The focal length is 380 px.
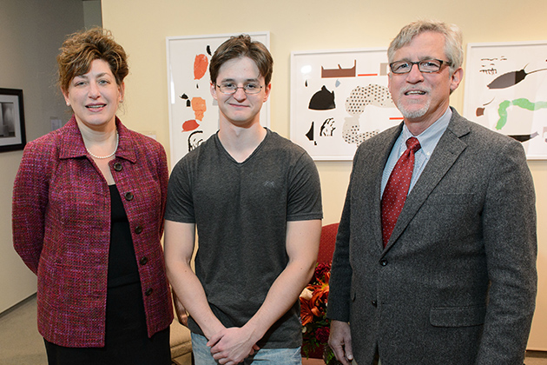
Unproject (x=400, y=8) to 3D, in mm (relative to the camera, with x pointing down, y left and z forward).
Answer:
(-1209, -883, 2670)

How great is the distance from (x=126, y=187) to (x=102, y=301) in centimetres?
45

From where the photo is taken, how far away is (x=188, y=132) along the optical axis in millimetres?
2988

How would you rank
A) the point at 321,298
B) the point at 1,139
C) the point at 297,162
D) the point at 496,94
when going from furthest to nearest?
1. the point at 1,139
2. the point at 496,94
3. the point at 321,298
4. the point at 297,162

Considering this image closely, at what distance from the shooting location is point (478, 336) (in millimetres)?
1170

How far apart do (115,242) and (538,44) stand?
2845mm

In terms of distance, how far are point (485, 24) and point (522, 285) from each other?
7.16 feet

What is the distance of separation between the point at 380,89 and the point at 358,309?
1.83 m

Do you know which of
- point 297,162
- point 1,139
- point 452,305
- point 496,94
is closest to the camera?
point 452,305

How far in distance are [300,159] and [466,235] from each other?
596mm

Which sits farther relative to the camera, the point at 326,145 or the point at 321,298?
the point at 326,145

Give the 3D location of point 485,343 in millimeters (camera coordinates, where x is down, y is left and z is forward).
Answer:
(462, -609, 1104)

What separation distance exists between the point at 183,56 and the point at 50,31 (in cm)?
205

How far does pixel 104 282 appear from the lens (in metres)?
1.49

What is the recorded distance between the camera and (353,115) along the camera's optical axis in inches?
110

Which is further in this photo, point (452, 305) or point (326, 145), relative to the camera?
point (326, 145)

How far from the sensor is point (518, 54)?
8.48 feet

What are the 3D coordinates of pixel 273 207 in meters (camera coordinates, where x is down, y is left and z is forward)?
(0.09, 0.00, 1.37)

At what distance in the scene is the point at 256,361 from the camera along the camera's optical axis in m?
1.41

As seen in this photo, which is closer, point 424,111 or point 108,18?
point 424,111

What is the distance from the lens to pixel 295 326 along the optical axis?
1.44 metres

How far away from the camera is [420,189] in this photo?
1.15 meters

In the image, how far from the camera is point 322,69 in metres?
2.77
